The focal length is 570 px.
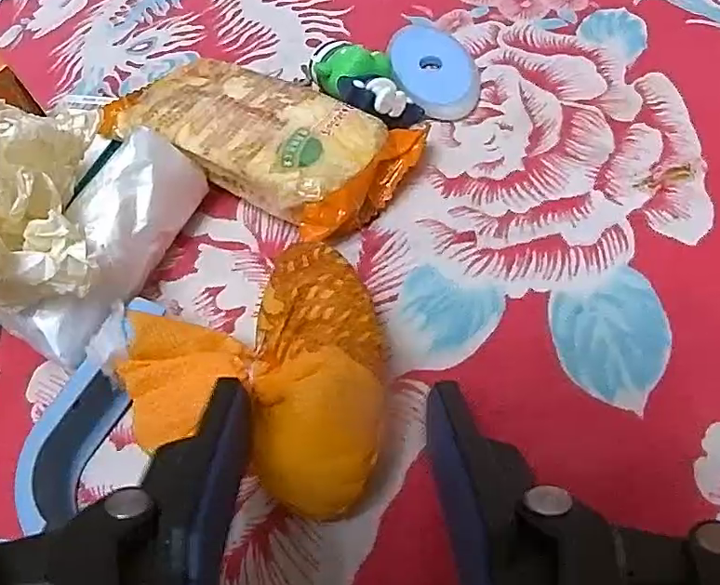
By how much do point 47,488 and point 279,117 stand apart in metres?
0.123

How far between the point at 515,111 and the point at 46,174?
0.144 meters

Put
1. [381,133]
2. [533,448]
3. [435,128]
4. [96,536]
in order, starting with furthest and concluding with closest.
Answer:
[435,128] > [381,133] > [533,448] > [96,536]

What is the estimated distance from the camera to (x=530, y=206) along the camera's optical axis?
0.156 metres

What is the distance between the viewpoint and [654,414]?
0.395 feet

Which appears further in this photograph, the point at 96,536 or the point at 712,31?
the point at 712,31

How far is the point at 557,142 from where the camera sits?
166 millimetres

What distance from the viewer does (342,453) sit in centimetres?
11.4

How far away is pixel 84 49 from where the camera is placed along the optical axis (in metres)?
0.257

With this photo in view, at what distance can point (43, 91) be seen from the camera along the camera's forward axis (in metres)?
0.244

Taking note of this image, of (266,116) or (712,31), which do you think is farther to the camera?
(712,31)

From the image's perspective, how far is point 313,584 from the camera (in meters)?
0.117

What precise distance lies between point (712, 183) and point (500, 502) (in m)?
0.124

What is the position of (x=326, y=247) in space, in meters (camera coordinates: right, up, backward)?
(-0.008, 0.011, -0.143)

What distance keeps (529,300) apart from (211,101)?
11.1cm

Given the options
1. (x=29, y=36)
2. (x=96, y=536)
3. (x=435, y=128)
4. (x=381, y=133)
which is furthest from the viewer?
(x=29, y=36)

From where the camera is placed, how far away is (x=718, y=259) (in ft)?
0.444

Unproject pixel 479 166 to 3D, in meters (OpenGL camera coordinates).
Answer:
(0.036, 0.037, -0.166)

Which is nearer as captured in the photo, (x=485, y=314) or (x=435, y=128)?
(x=485, y=314)

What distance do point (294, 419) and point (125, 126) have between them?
0.116 m

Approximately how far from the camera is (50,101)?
0.779 ft

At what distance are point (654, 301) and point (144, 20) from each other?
0.871ft

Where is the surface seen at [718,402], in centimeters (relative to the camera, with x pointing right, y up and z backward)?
(8.7, -2.8, -11.8)
